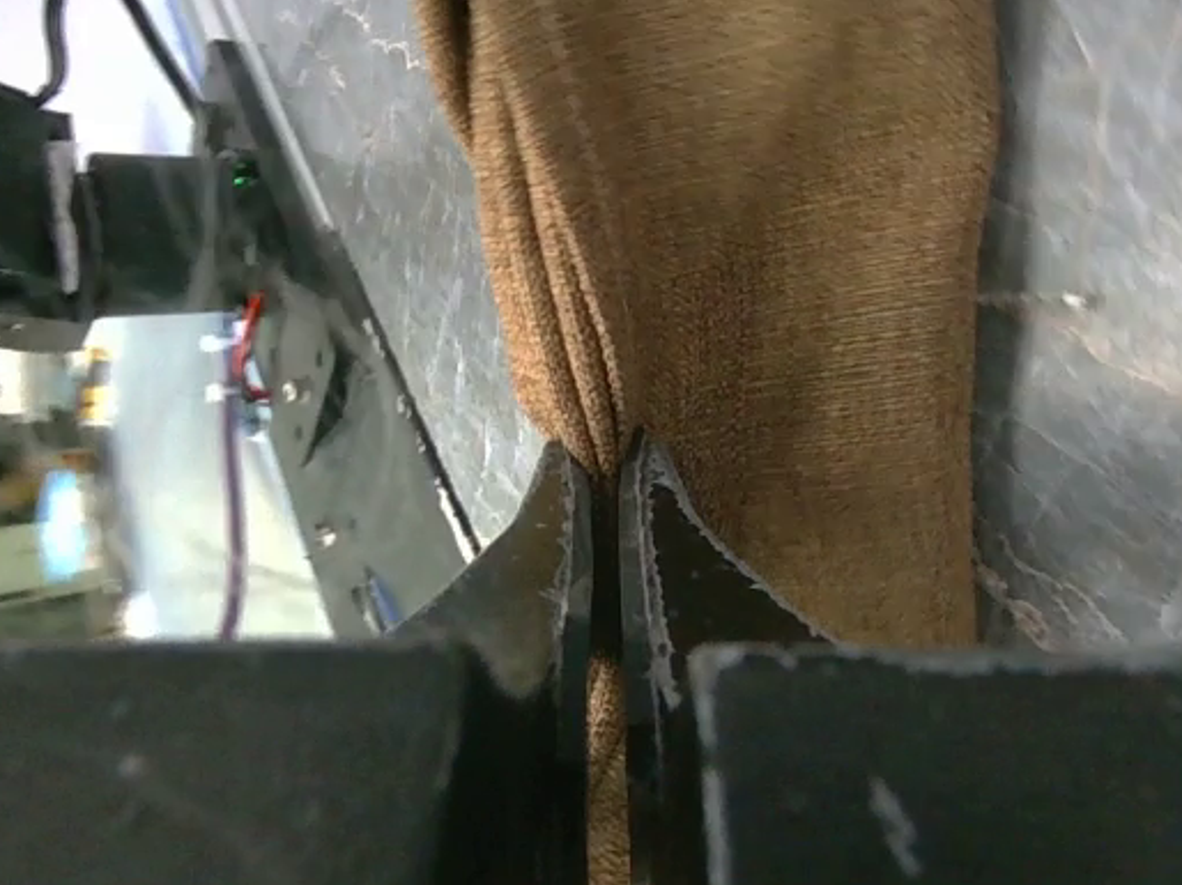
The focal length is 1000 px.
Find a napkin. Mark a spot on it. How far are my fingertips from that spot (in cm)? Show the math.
Where the fingertips would meet: at (612, 460), depth ~ 15.0 cm
Napkin: at (734, 139), depth ~ 13.6 cm
Forward = object depth - fingertip depth = 13.6 - 15.0 = -1.4 cm
Right of the fingertips ~ 1.7 cm
Down from the fingertips ~ -4.5 cm
Straight-line distance = sqrt(forward**2 + right**2 + down**2) = sqrt((-1.4)**2 + 1.7**2 + (-4.5)**2) = 5.0 cm
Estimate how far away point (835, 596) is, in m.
0.143
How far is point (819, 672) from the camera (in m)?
0.034
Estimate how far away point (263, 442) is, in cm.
44.1
